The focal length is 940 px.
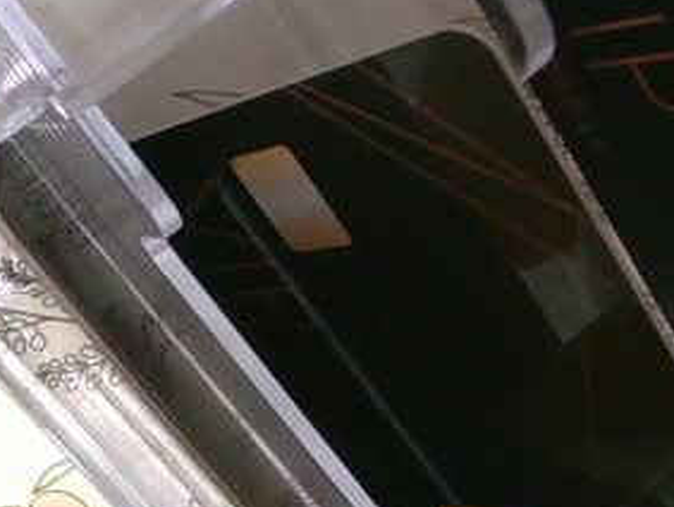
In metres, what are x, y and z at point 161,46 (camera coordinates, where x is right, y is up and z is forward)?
(-0.023, 0.027, 0.120)

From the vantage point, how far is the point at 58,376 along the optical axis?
5.03 inches

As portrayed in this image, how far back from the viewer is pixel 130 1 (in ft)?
0.39

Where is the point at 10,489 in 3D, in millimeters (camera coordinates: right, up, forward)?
(-45, -32, 129)

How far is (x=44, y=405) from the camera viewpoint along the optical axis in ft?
0.42

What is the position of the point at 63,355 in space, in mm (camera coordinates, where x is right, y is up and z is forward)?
(-37, -14, 127)

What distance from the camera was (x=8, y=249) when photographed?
4.78 inches

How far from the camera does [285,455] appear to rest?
5.48 inches

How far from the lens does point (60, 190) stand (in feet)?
0.40

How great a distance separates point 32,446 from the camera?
129mm

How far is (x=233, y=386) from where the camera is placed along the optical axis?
134 millimetres

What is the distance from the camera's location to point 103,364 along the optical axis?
0.424 feet
